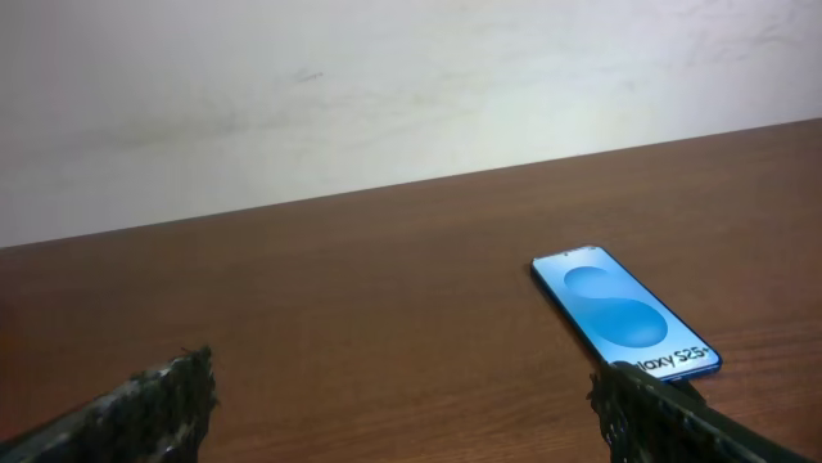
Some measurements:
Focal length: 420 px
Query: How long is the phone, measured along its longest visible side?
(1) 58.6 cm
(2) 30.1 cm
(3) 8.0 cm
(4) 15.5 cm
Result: (4)
